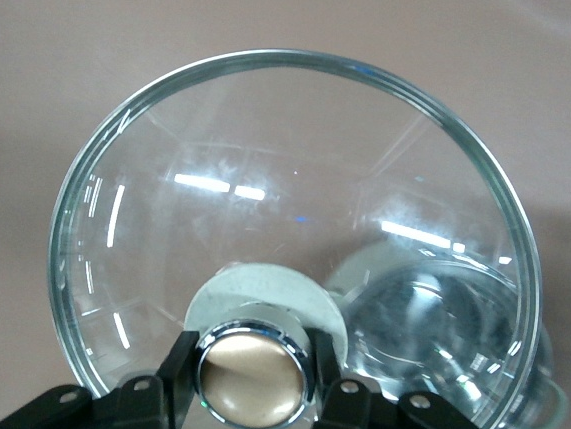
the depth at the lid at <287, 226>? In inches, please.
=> 17.3
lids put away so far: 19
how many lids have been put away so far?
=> 19 lids have been put away so far.
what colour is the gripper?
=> it's black
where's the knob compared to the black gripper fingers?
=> the knob is between the black gripper fingers.
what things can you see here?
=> a round clear glass lid with a knob, another clear glass item, and a black gripper on a plain surface.
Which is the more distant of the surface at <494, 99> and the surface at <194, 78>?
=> surface at <494, 99>
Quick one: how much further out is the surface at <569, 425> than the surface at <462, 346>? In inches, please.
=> 12.9
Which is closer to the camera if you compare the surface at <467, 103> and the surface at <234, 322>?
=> surface at <234, 322>
